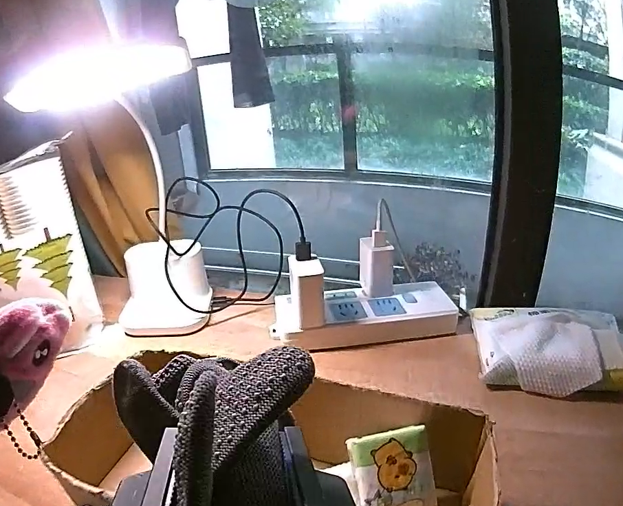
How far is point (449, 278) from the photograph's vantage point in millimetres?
596

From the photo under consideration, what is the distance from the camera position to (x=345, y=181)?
57.3cm

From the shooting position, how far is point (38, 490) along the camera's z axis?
23.3cm

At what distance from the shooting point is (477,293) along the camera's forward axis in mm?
590

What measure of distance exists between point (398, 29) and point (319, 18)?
9.9 cm

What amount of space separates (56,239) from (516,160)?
50.6 cm

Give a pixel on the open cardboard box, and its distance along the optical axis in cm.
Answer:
(478, 470), 22.3 cm

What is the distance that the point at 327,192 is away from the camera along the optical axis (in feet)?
1.911

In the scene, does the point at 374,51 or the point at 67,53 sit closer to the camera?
the point at 67,53

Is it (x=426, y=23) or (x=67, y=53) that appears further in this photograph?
(x=426, y=23)

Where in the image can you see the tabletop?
(602,498)

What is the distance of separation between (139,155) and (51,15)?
20.5 centimetres

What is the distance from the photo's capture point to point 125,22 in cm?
45.0

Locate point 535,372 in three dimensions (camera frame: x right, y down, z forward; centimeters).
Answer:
(20.6, 9.5, 33.3)

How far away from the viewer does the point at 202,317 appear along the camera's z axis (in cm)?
44.5

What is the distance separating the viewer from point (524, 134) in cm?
43.7

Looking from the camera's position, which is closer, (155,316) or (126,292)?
(155,316)

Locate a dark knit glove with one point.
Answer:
(231, 449)

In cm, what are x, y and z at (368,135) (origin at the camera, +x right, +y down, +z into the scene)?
(7.8, -15.6, 54.3)

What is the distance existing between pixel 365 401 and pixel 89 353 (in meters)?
0.308
